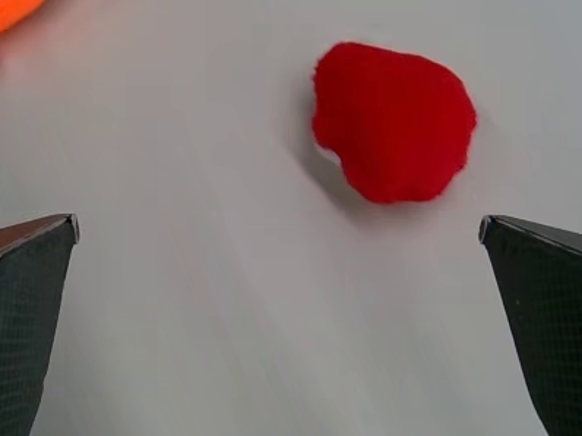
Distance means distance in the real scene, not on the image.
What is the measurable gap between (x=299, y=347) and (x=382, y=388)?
29 mm

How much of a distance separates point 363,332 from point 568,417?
11.9cm

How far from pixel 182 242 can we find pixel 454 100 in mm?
110

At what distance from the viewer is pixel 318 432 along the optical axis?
181 millimetres

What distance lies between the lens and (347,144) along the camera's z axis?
0.20m

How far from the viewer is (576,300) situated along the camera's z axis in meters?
0.08

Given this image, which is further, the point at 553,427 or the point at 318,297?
the point at 318,297

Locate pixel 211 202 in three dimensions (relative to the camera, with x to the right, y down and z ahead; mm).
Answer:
(-31, -6, 222)

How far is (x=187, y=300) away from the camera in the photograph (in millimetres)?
200

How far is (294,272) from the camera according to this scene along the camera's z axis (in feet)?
0.68

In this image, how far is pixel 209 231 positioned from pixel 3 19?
13.7cm

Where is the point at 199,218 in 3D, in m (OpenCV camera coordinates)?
(-0.035, 0.000, 0.218)

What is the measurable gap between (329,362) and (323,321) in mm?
14

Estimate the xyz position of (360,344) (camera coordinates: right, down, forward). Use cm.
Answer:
(2.2, 4.1, 19.5)

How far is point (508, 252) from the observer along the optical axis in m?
0.10

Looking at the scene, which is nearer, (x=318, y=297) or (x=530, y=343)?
(x=530, y=343)

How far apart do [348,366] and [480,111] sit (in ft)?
0.41

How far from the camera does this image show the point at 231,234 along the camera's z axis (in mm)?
215

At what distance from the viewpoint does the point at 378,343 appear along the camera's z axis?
195mm

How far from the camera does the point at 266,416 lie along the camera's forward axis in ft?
0.60

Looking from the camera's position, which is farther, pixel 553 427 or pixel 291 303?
pixel 291 303
